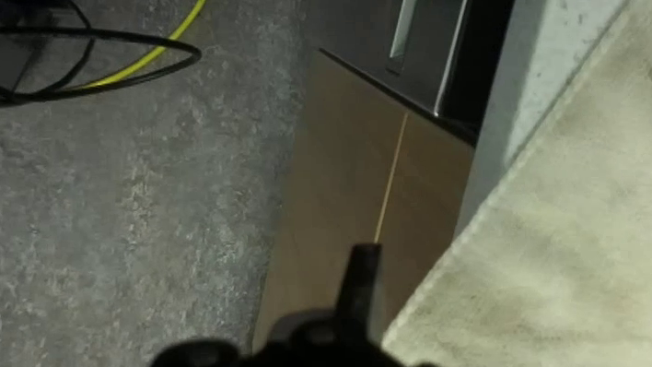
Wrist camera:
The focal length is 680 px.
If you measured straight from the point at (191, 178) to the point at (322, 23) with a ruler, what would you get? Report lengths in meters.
0.324 m or so.
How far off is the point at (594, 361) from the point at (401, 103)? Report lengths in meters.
approx 0.240 m
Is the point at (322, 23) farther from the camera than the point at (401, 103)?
yes
